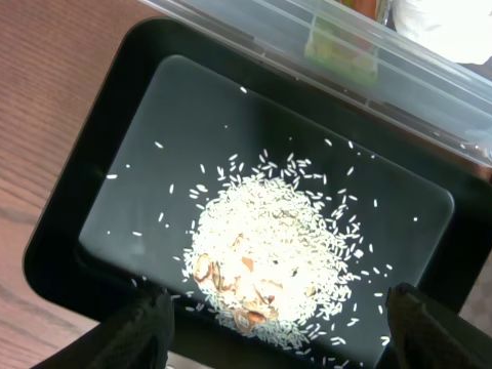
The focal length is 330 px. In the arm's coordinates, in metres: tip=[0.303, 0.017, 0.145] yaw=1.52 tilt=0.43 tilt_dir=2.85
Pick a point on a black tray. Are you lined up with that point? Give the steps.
Black tray: at (88, 286)
Where the gripper would land: (253, 222)
Error right in the image ≈ -0.114 m
Error up in the image ≈ -0.044 m
Image right, in the arm's axes = (cos(yaw), sin(yaw)) = (cos(1.52), sin(1.52)) = (0.051, 0.999)
Image up, in the arm's axes = (-sin(yaw), cos(yaw)) = (-0.999, 0.051)
Move = error right × image right + error up × image up = -0.114 × (0.051, 0.999) + (-0.044) × (-0.999, 0.051) = (0.038, -0.116) m
Goal = tip + move = (0.303, 0.017) + (0.038, -0.116) = (0.341, -0.099) m
Length of the move = √(0.038² + (-0.116)²) = 0.122 m
Lined up (within 0.02 m)? 0.122 ≥ 0.02, so no
